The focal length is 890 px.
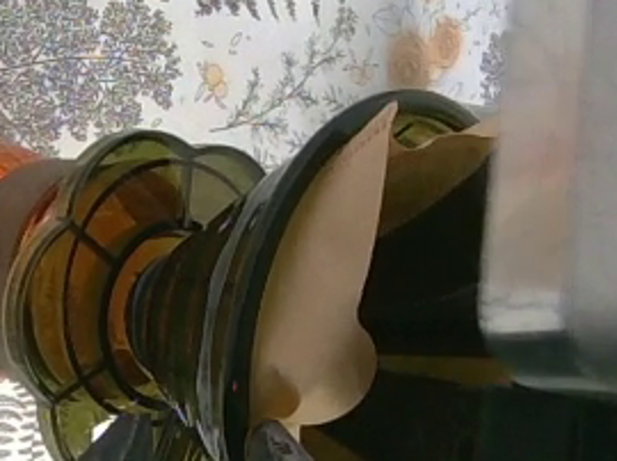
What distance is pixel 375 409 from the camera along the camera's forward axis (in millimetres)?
156

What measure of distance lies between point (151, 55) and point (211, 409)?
0.874 feet

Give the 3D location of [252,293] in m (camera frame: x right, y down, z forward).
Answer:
(-0.009, 0.010, 0.146)

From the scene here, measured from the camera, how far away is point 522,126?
7.8 cm

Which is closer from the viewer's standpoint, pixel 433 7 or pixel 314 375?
pixel 314 375

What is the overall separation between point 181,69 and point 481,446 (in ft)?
1.02

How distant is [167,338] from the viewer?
170mm

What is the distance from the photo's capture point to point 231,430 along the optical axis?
146 mm

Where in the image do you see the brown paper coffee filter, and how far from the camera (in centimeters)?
[321,311], 14.5 centimeters

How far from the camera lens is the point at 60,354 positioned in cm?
19.4

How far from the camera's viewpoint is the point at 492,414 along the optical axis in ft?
0.39

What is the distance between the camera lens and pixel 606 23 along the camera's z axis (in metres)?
0.07

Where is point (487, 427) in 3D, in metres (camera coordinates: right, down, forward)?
(0.024, 0.026, 0.119)

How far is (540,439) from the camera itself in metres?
0.12

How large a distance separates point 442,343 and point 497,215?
0.07m

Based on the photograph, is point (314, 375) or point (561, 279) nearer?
point (561, 279)

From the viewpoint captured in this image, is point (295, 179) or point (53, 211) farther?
point (53, 211)

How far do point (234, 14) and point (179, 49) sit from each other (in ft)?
0.13

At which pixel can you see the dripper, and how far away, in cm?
(113, 277), 19.7 cm
